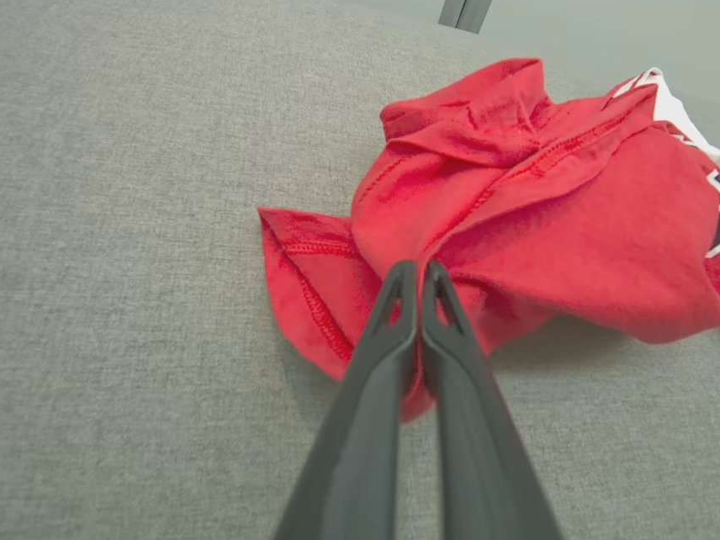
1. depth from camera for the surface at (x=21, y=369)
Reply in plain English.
I'd estimate 13.6 cm.
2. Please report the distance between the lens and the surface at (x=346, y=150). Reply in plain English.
It's 21.7 cm away.
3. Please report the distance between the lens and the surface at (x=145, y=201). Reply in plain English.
Roughly 17.7 cm from the viewpoint.
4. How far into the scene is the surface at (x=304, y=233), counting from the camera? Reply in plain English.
It's 16.4 cm away.
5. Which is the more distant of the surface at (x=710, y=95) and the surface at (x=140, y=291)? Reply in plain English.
The surface at (x=710, y=95).
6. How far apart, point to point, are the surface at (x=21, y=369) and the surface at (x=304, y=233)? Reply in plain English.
Looks like 9.9 cm.
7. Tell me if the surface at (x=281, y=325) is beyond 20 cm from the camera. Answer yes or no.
No.
